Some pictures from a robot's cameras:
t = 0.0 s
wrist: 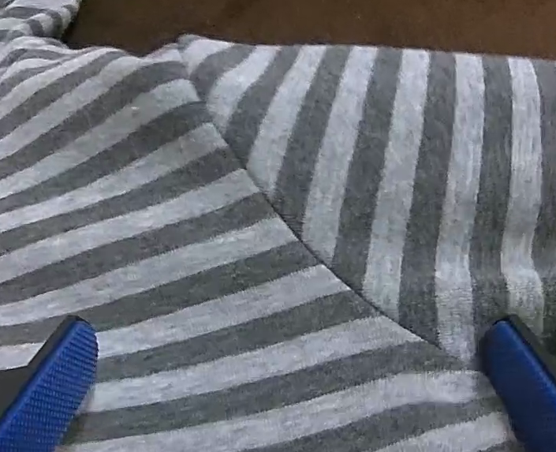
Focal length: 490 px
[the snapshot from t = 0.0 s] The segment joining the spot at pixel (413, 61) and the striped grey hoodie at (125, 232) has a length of 0.10 m.
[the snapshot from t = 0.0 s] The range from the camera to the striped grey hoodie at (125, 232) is 0.13 m.
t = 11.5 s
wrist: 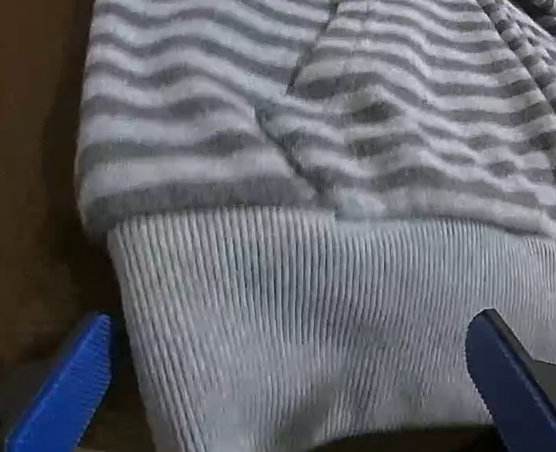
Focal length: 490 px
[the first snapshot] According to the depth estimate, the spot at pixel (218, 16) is 0.22 m from the camera.
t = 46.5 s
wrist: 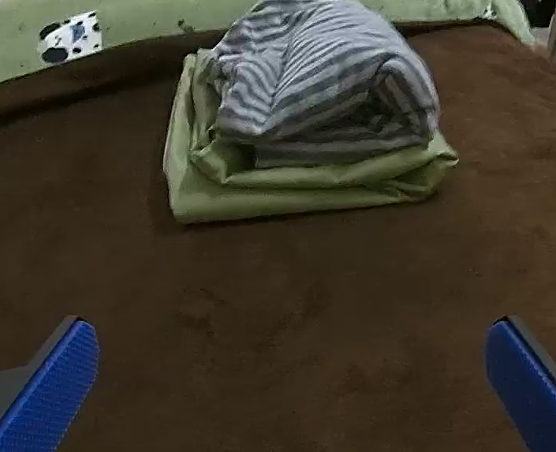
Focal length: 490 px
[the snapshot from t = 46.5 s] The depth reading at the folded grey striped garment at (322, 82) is 0.40 m.
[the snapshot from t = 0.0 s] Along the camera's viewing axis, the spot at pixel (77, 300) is 0.13 m out.
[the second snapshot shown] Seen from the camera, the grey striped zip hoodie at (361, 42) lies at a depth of 0.18 m.
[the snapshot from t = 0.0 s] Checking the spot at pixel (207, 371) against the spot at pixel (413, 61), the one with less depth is the spot at pixel (207, 371).
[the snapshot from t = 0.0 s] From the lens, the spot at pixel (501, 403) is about 0.10 m away.
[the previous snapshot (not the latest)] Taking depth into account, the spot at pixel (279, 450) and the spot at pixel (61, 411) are 0.05 m apart.
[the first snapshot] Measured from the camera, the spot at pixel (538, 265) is 0.11 m away.
